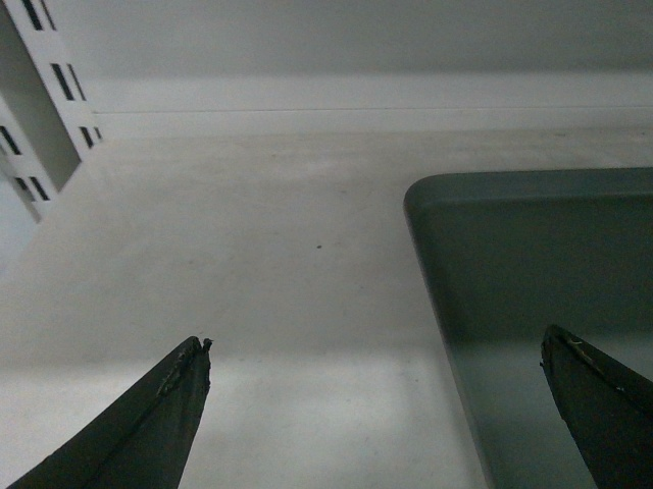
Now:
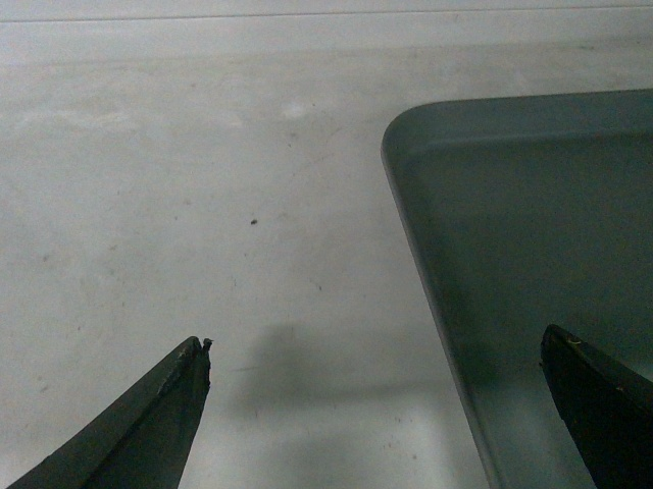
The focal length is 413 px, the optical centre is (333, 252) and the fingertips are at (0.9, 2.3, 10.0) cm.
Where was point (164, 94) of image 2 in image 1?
[255, 161]
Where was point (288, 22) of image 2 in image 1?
[339, 114]
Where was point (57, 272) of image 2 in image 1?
[198, 271]
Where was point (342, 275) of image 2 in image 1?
[376, 281]
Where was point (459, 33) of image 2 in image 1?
[463, 122]
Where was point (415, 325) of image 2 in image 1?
[423, 311]
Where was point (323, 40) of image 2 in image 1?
[365, 126]
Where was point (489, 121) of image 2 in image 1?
[482, 187]
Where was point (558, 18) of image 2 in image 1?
[538, 114]
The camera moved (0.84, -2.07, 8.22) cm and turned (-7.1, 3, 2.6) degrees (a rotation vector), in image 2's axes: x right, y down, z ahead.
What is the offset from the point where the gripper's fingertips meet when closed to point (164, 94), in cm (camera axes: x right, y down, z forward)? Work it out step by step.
In image 1: (255, 161)
Lens distortion: small
With the camera's turn undone = (255, 161) rotated by (7.1, -3, -2.6) degrees = (224, 108)
Shift in x = 224 - 164 = 60 px
Pixels from centre = 224 - 333 = -109 px
Depth = (focal length * move right - pixels from centre * move ahead) / shift = (413 * 0.84 - (-109) * 8.22) / 60 = (346.92 - (-895.98)) / 60 = 1242.9 / 60 = 20.7 cm
Right of the camera = (x - centre x) * depth / focal length = (164 - 333) * 20.7 / 413 = -8.5 cm
Down from the camera = (y - centre y) * depth / focal length = (94 - 252) * 20.7 / 413 = -7.9 cm
From the fingertips = (right, down, depth) - fingertips = (-8.5, -7.9, 20.7) - (0.9, 2.3, 10.0) = (-9.4, -10.2, 10.7) cm
Between the fingers? no
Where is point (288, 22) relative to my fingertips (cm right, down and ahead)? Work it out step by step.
In image 1: (339, 114)
Lens distortion: small
With the camera's turn undone = (339, 114) rotated by (7.1, -3, -2.6) degrees = (309, 55)
Shift in y = 55 - 22 = 33 px
Pixels from centre = 55 - 252 = -197 px
Depth = (focal length * move down - pixels from centre * move ahead) / shift = (413 * (-2.07) - (-197) * 8.22) / 33 = (-854.91 - (-1619.34)) / 33 = 764.43 / 33 = 23.2 cm
Right of the camera: about -2.6 cm
Down from the camera: about -13.1 cm
From the fingertips = (right, down, depth) - fingertips = (-2.6, -13.1, 23.2) - (0.9, 2.3, 10.0) = (-3.5, -15.4, 13.2) cm
Between the fingers? no
